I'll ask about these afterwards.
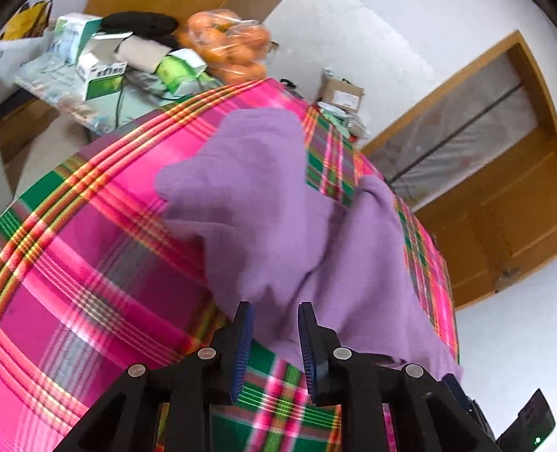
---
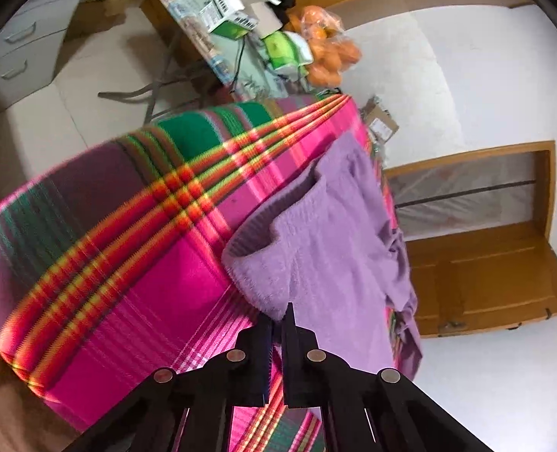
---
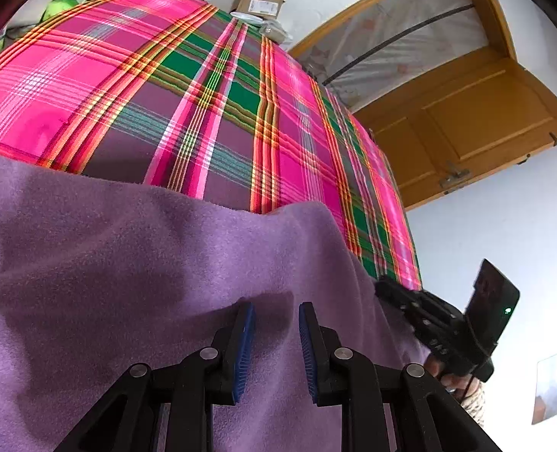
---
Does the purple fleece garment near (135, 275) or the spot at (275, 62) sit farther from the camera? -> the spot at (275, 62)
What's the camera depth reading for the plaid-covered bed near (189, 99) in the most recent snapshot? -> 168 millimeters
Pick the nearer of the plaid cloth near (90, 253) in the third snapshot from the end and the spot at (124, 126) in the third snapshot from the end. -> the plaid cloth near (90, 253) in the third snapshot from the end
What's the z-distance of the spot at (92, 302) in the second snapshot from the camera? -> 70 millimeters
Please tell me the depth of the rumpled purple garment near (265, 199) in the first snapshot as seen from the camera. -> 156 millimeters
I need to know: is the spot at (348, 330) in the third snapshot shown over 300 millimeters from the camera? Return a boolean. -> false
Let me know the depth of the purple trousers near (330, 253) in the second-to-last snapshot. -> 210 millimeters
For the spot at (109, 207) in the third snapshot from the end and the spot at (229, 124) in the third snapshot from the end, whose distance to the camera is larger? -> the spot at (229, 124) in the third snapshot from the end
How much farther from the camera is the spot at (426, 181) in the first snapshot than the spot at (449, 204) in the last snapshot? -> 435 millimeters
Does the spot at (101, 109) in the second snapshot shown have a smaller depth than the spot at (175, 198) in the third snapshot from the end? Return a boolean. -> false
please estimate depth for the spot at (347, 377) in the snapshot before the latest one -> 62 millimeters
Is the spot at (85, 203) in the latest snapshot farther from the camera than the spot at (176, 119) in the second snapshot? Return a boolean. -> false
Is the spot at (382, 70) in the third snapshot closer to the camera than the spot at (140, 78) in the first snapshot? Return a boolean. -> false
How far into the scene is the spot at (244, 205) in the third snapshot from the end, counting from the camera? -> 151 millimeters
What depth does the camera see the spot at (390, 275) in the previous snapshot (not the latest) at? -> 322 millimeters
